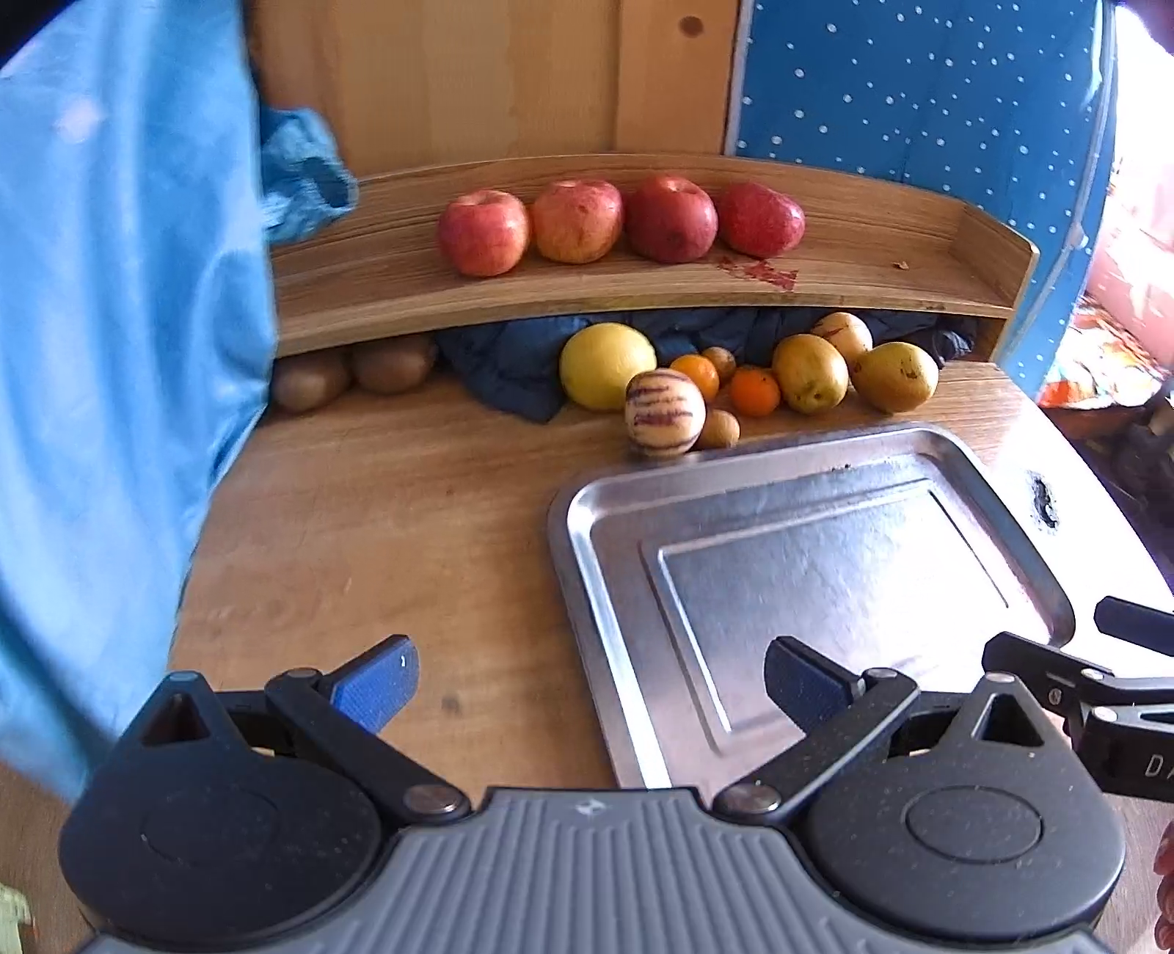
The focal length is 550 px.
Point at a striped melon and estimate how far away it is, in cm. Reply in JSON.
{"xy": [665, 413], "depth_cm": 28.7}
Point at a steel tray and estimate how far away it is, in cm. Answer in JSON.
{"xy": [808, 573], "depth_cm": 27.2}
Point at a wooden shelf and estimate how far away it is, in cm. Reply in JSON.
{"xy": [844, 265], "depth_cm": 38.6}
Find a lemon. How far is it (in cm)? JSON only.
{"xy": [606, 365], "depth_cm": 31.6}
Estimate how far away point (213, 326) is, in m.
0.255
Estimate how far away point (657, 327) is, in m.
0.357
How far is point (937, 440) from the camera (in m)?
0.333
